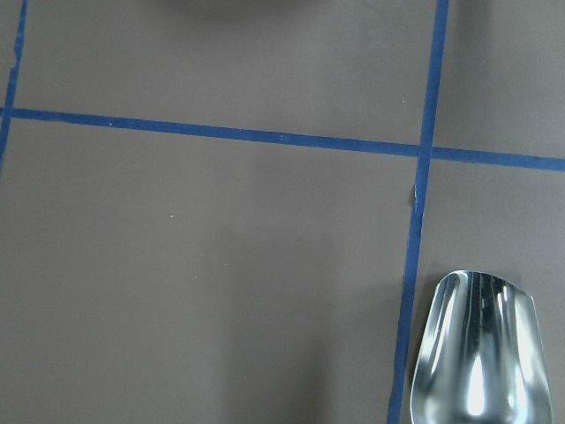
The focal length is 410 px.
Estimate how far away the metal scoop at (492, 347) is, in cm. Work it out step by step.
True size ≈ 9.0 cm
Opposite edges: (420, 347), (541, 347)
Size in the image = 541 - 420 = 121 px
Distance from the camera = focal length * true size / size in the image = 410 * 9.0 / 121 = 30.5 cm
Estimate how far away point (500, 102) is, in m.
0.34
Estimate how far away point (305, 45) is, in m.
0.36
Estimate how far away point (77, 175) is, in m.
0.39
